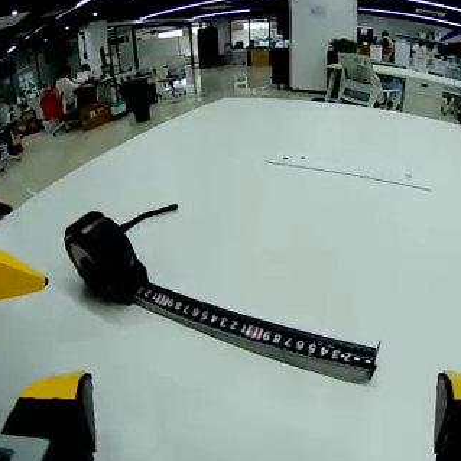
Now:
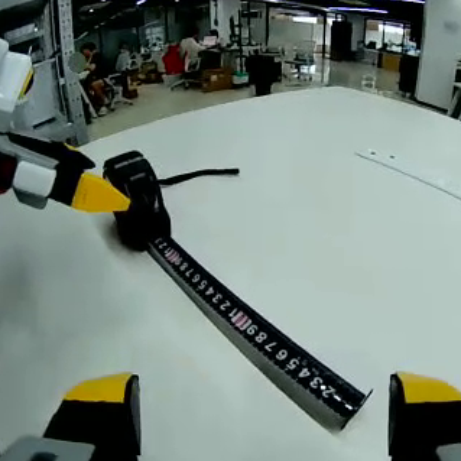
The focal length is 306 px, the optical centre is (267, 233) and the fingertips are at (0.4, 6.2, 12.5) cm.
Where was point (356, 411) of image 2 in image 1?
[374, 362]
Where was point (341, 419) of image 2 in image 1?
[368, 372]
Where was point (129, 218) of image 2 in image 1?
[110, 278]
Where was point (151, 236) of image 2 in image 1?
[133, 288]
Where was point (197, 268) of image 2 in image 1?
[192, 302]
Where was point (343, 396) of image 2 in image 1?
[360, 355]
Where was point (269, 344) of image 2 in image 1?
[286, 341]
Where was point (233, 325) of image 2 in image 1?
[249, 338]
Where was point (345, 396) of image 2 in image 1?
[362, 354]
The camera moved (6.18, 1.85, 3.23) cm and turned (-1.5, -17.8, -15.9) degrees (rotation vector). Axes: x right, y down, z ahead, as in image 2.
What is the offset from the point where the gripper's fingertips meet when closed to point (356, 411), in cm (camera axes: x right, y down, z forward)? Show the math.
Match in image 1: (374, 362)
Lens distortion: noticeable, but triangulation still works here
Corrected for the turn = (374, 362) rotated by (1.5, 17.8, 15.9) degrees = (446, 414)
Disparity in x = 446 - 356 = 90 px
Pixels from centre = 446 - 267 = 179 px
Depth = (focal length * move right - pixels from centre * move ahead) / disparity = (306 * 6.18 - 179 * 3.23) / 90 = (1891.08 - 578.17) / 90 = 1312.91 / 90 = 14.6 cm
Right of the camera: about 5.0 cm
Down from the camera: about 10.0 cm
From the fingertips = (right, down, depth) - fingertips = (5.0, 10.0, 14.6) - (0.4, 6.2, 12.5) = (4.6, 3.8, 2.1) cm
Would the fingertips close on that exact spot? no
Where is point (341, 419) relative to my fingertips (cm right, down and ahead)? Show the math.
Match in image 1: (368, 372)
Lens distortion: noticeable, but triangulation still works here
Corrected for the turn = (368, 372) rotated by (1.5, 17.8, 15.9) degrees = (435, 421)
Disparity in x = 435 - 341 = 94 px
Pixels from centre = 435 - 267 = 168 px
Depth = (focal length * move right - pixels from centre * move ahead) / disparity = (306 * 6.18 - 168 * 3.23) / 94 = (1891.08 - 542.64) / 94 = 1348.44 / 94 = 14.3 cm
Right of the camera: about 4.1 cm
Down from the camera: about 10.2 cm
From the fingertips = (right, down, depth) - fingertips = (4.1, 10.2, 14.3) - (0.4, 6.2, 12.5) = (3.7, 4.0, 1.8) cm
Would the fingertips close on that exact spot? no
